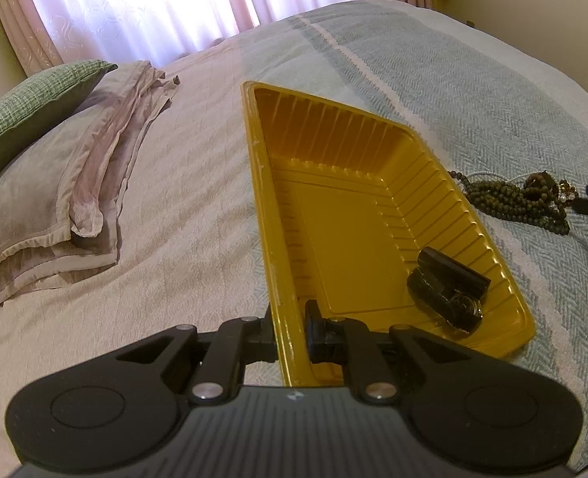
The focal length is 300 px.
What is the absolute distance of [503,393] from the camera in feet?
0.154

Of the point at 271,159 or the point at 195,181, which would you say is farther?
the point at 195,181

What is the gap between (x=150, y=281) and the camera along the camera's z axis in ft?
1.039

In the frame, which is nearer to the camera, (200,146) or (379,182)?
(379,182)

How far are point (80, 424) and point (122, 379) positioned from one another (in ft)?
0.059

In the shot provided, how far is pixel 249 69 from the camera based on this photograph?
71.0cm

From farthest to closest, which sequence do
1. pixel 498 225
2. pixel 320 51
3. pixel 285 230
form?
pixel 320 51
pixel 498 225
pixel 285 230

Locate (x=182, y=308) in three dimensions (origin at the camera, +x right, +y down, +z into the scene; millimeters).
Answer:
(-116, 73, 289)

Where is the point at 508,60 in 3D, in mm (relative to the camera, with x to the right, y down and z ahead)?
(519, -430, 476)

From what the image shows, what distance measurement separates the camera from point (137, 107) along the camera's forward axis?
642 mm

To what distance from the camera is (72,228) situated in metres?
0.325

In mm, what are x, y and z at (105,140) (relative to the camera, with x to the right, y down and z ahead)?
(-373, -193, 477)

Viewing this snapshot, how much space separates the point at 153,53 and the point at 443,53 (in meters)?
1.672

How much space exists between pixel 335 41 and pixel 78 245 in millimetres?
810

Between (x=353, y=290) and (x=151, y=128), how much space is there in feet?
2.112

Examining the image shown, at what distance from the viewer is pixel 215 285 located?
299 mm

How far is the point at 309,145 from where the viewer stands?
0.292 meters

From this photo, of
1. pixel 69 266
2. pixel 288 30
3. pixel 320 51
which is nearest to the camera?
pixel 69 266

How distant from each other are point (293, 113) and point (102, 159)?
1.326ft

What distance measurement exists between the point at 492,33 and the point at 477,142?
5.939 feet

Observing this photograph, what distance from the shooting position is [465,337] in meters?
0.201

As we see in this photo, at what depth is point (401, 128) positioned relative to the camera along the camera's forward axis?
0.995ft

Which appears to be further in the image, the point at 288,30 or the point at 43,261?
the point at 288,30
